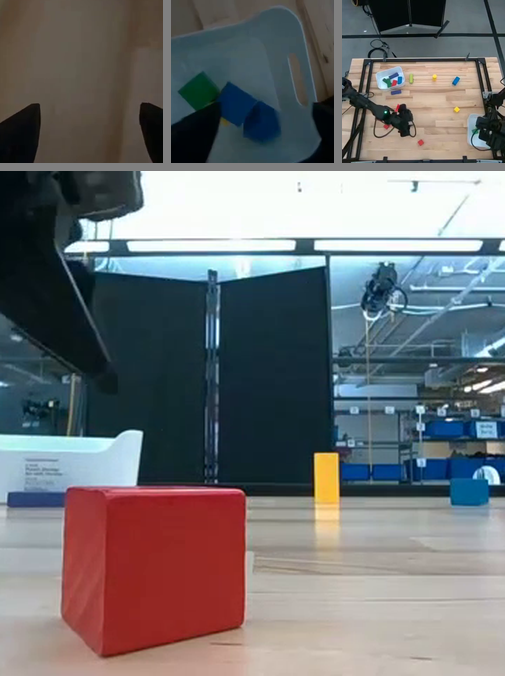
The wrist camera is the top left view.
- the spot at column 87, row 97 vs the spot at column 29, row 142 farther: the spot at column 87, row 97
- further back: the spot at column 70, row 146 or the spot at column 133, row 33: the spot at column 133, row 33
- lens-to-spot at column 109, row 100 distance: 18.9 cm
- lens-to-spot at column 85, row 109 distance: 18.6 cm
